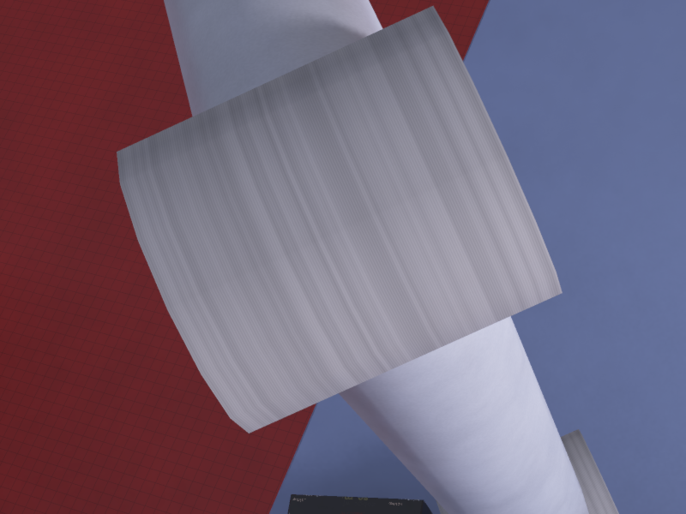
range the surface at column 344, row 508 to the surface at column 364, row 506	1.3 cm.
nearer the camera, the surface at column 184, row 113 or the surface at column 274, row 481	The surface at column 274, row 481.
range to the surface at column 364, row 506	101.8 cm.
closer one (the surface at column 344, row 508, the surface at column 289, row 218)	The surface at column 289, row 218.
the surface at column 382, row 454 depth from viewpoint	106.3 cm.
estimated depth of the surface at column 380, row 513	101.3 cm.
